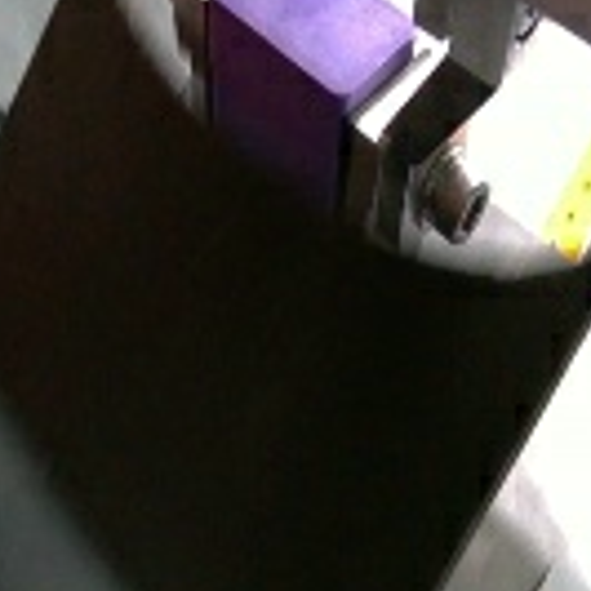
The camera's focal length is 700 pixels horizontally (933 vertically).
Check the photo: how much farther is pixel column 562, row 566 than pixel column 73, row 442? Answer in a sentence. Answer: Behind pixel column 73, row 442, at a greater camera distance, sits pixel column 562, row 566, by 18.2 centimeters.
Give me the range from the camera to pixel column 486, row 535. Answer in a sentence. Answer: Looking through the camera, pixel column 486, row 535 is about 18.2 centimeters away.
Tell which is farther away: pixel column 24, row 197 or pixel column 557, row 184. Answer in a sentence. Answer: Comparing pixel column 557, row 184 and pixel column 24, row 197, the more distant object is pixel column 557, row 184.
distance camera pixel column 55, row 171
Tell me briefly. Answer: The depth of pixel column 55, row 171 is 14.2 centimeters.
Measure the straight-line distance from pixel column 215, row 82 to pixel column 24, row 197. Answer in a sentence. Answer: The direct distance between pixel column 215, row 82 and pixel column 24, row 197 works out to 4.6 centimeters.
